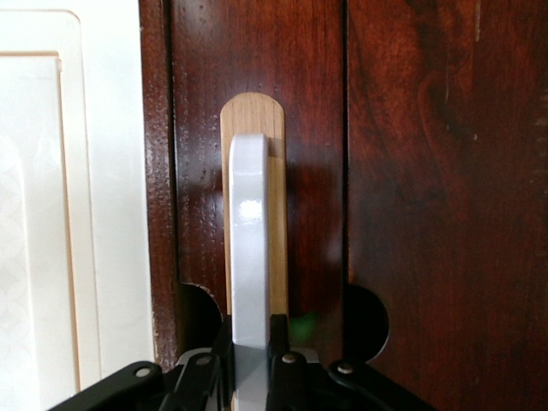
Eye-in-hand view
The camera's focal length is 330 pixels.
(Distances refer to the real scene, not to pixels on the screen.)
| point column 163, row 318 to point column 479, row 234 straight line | 15.6 centimeters. |
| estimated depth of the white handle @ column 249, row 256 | 12.8 centimeters. |
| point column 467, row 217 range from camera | 15.1 centimeters. |
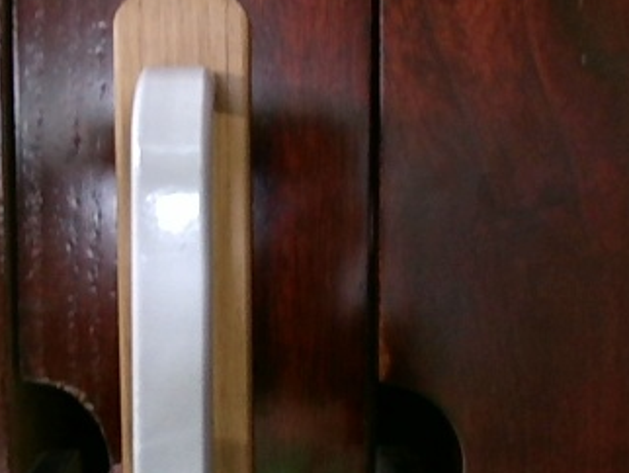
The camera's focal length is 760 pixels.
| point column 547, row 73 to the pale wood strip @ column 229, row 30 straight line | 7.0 centimeters. |
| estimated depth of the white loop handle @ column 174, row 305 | 13.8 centimeters. |
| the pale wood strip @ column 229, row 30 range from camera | 15.9 centimeters. |
